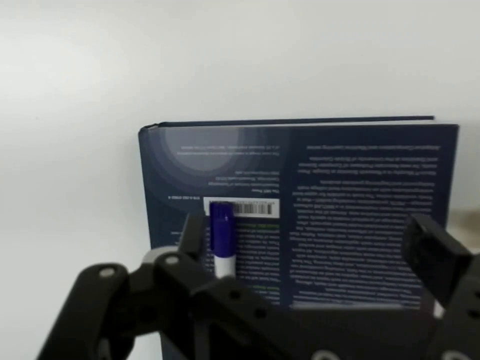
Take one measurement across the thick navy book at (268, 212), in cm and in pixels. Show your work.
Physical size ≈ 20.5 cm
Edge pixels: (147, 212), (447, 212)
Apparent size = 447 − 147 = 300 px
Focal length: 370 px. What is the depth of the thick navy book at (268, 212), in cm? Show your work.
Distance = focal length × physical size / apparent size = 370 × 20.5 / 300 = 25.3 cm
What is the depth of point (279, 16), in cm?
25.6
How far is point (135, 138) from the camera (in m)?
0.306
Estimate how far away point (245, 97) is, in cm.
27.7
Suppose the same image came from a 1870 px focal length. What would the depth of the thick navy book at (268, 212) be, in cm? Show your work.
Distance = focal length × physical size / apparent size = 1870 × 20.5 / 300 = 127.8 cm
